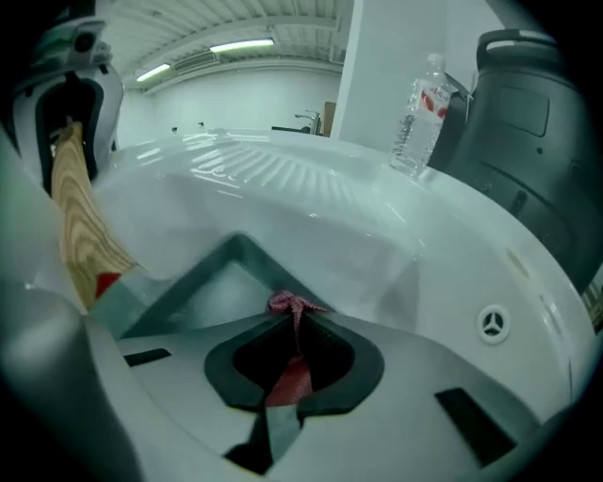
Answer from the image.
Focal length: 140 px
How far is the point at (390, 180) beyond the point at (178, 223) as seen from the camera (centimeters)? 10.9 cm
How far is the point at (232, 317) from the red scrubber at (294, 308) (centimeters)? 4.8 cm
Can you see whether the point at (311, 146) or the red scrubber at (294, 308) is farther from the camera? the point at (311, 146)
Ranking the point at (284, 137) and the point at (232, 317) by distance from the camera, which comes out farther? the point at (284, 137)
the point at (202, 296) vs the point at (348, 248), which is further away the point at (348, 248)
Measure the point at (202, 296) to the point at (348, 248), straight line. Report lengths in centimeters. 13.0 cm
